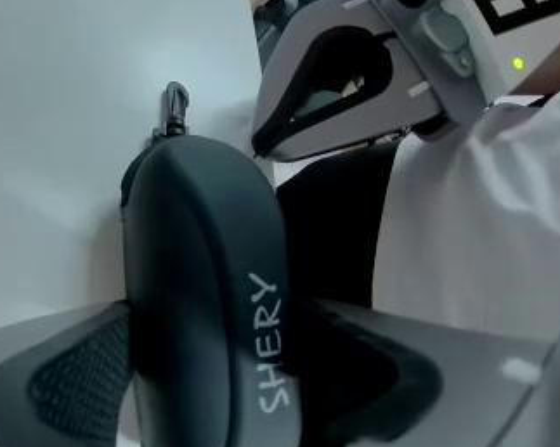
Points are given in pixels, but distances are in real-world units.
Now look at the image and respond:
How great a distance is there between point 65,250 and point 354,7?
0.202 meters

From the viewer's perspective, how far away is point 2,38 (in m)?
0.066

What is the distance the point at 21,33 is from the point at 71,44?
3.2cm

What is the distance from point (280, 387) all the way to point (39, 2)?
0.829ft

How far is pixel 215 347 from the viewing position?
0.102m

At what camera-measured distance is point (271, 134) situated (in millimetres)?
140

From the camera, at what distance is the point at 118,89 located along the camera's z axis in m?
0.120

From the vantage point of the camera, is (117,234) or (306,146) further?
(306,146)

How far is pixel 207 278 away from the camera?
3.98 inches

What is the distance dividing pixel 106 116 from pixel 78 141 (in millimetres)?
22

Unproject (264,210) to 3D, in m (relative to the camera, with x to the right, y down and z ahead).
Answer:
(-0.007, -0.006, 0.116)

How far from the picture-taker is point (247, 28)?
216 millimetres

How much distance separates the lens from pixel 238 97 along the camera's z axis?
0.625 feet

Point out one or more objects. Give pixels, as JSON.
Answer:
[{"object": "dark grey glasses case", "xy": [207, 309]}]

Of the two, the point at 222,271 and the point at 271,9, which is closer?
the point at 222,271

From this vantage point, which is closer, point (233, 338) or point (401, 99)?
point (233, 338)

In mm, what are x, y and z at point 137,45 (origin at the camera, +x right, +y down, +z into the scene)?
(-90, -119, 130)

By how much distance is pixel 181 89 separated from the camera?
14.4 centimetres
